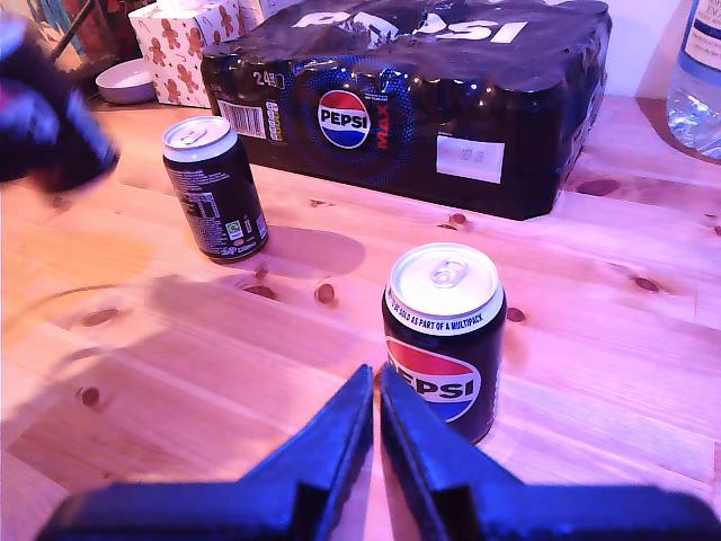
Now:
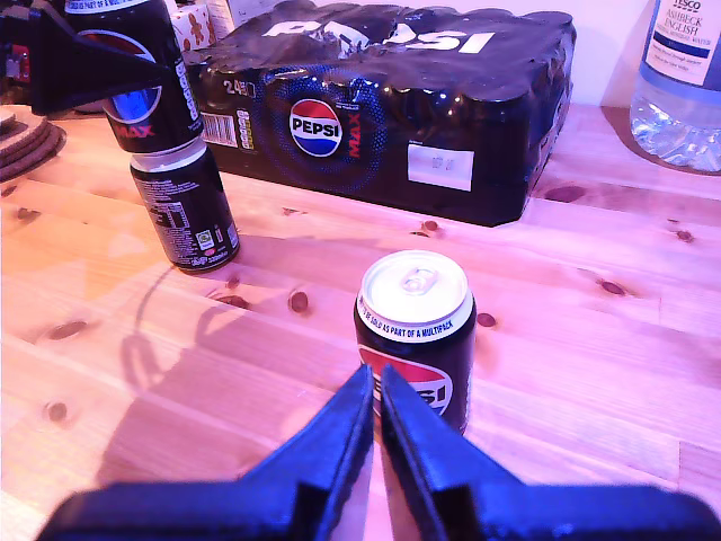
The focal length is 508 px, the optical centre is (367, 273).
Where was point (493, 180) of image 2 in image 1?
[524, 173]
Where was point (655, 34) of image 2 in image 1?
[695, 22]
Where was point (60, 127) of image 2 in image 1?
[93, 119]
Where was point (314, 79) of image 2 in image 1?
[343, 70]
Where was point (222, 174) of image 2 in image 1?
[252, 165]
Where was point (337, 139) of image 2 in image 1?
[365, 130]
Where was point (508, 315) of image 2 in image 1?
[538, 310]
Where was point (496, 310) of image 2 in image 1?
[525, 305]
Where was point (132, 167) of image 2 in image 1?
[165, 157]
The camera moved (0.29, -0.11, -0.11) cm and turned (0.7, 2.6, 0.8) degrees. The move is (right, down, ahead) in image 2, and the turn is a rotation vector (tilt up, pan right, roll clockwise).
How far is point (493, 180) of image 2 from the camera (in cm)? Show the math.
Match in image 1: (524, 173)
Lens distortion: small
Without the rotation = (524, 173) rotated by (-0.7, -2.6, -0.8) degrees = (497, 179)
Disparity in x = 497 - 493 = 4 px, too small to triangulate
Depth ≈ 45.0 cm
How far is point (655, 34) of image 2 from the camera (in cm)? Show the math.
Match in image 1: (695, 22)
Lens distortion: small
Without the rotation = (695, 22) rotated by (-0.7, -2.6, -0.8) degrees = (658, 32)
Disparity in x = 658 - 655 = 3 px, too small to triangulate
Depth ≈ 48.9 cm
